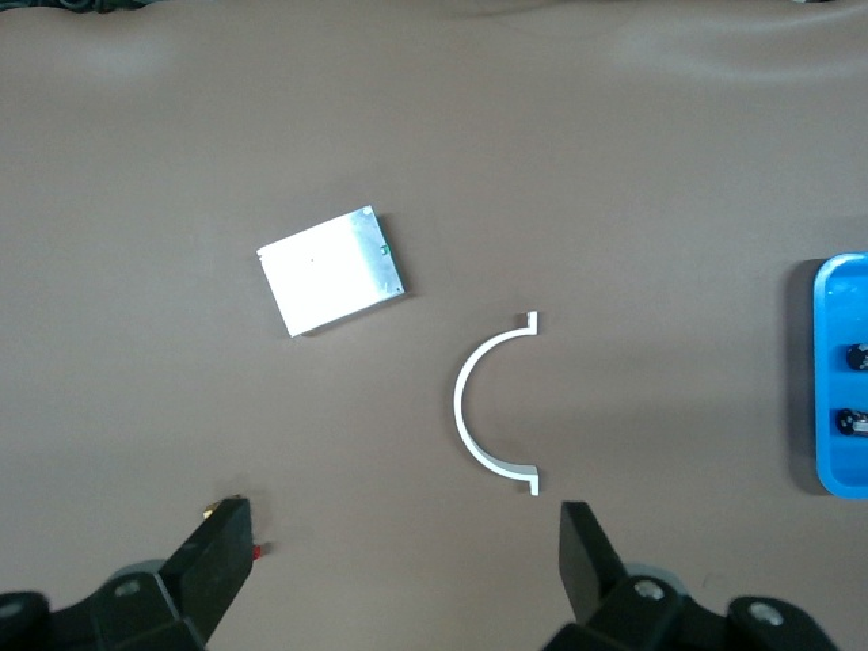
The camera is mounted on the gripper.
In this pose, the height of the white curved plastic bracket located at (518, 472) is 24 millimetres.
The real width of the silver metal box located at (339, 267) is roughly 130 millimetres.
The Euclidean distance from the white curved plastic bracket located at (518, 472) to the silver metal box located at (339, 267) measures 293 millimetres.
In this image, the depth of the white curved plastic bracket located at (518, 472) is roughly 573 millimetres.
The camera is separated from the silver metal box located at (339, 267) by 551 millimetres.
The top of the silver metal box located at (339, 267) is 39 millimetres above the work surface.
